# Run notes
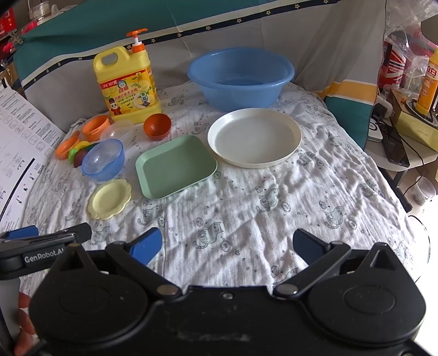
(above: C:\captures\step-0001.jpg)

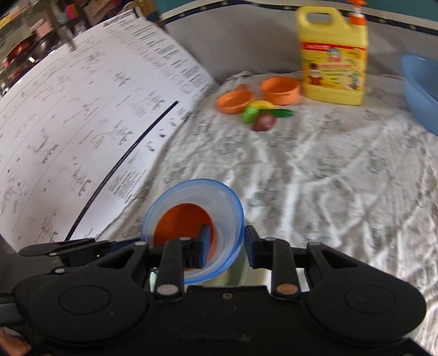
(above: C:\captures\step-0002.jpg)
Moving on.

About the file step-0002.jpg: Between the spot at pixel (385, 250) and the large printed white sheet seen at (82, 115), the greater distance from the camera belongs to the large printed white sheet seen at (82, 115).
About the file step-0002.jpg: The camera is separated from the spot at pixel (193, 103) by 581 mm.
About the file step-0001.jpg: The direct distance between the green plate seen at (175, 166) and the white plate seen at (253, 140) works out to 166 mm.
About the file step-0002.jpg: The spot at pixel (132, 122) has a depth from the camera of 455 mm.
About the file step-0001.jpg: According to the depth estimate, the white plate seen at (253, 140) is 410 mm from the camera.
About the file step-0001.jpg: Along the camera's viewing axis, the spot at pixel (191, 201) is 320 mm out.
